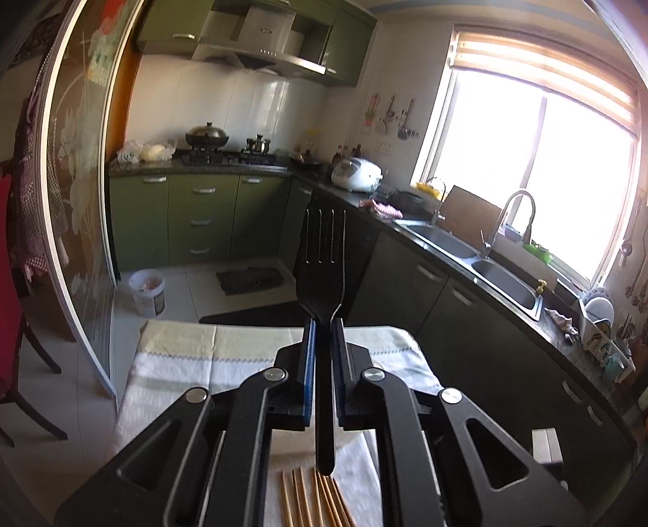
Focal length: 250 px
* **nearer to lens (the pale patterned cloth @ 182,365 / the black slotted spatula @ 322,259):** black slotted spatula
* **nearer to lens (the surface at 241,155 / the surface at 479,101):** surface at 479,101
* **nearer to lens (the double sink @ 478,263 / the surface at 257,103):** double sink @ 478,263
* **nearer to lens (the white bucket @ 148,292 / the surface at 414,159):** white bucket @ 148,292
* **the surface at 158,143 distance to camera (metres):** 1.42
